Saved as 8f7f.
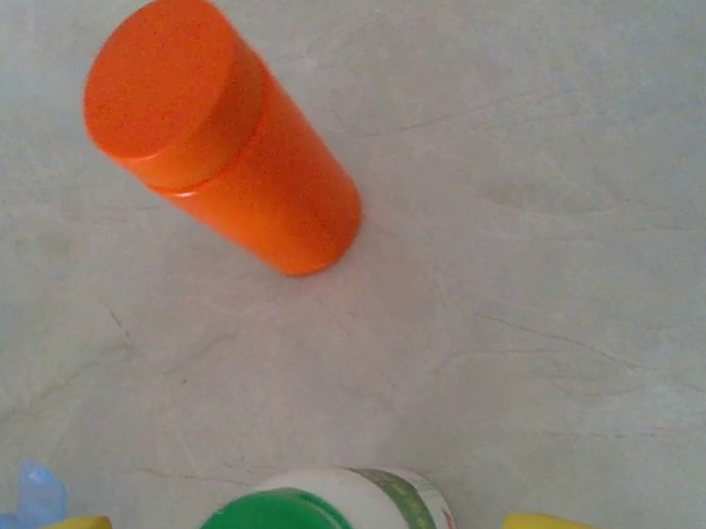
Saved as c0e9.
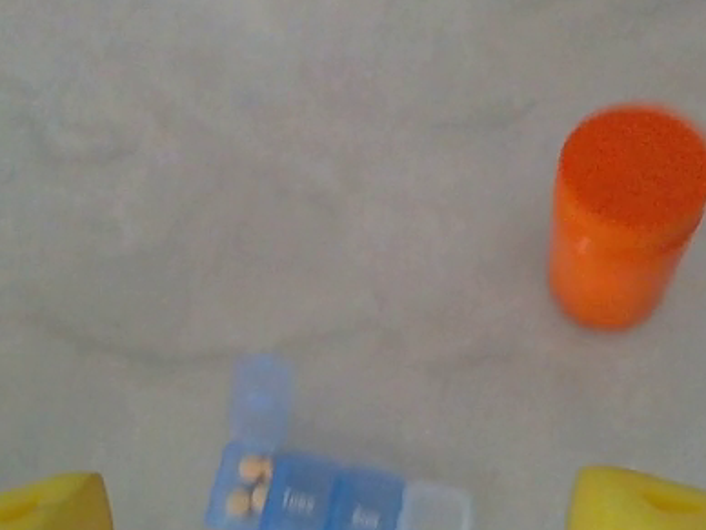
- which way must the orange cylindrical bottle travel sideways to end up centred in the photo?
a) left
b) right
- a) left
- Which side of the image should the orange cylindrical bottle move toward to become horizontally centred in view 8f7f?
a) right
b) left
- a) right
